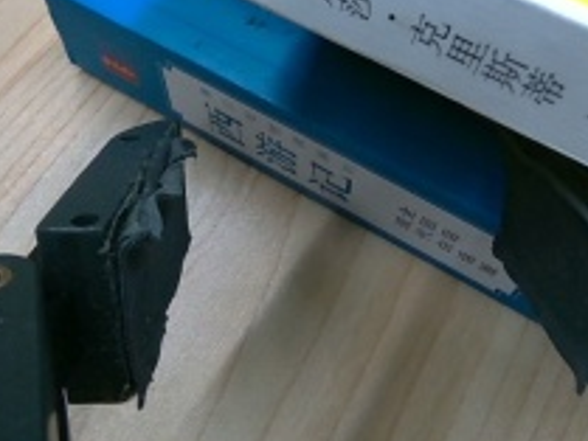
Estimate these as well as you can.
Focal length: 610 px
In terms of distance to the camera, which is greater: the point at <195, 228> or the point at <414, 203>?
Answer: The point at <195, 228>.
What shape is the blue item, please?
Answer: It is a rectangular block shape.
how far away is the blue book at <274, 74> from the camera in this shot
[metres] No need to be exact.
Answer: Roughly 0.12 m.
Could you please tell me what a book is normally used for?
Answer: A book is normally used for reading.
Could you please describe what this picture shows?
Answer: Two black gripper fingers with torn dark padding are positioned near a blue book and a white book with Chinese characters on their spines, on a light wood-grain surface.
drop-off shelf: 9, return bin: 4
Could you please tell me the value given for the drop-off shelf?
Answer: The value given for the drop-off shelf is 9.
